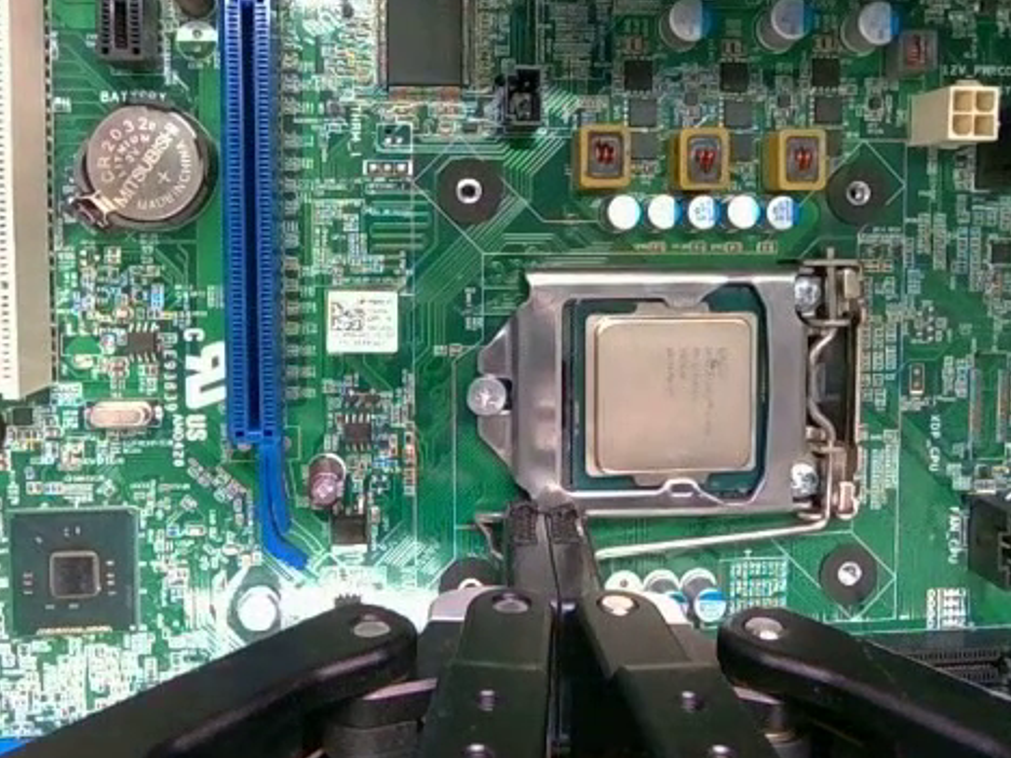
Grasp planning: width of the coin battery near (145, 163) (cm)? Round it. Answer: Approximately 2cm
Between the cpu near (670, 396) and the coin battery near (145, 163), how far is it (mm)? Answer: Approximately 102mm
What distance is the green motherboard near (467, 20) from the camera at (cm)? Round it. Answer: Approximately 16cm
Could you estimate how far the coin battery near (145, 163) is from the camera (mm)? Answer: Approximately 146mm
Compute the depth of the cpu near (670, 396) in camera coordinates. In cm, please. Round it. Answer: Approximately 16cm
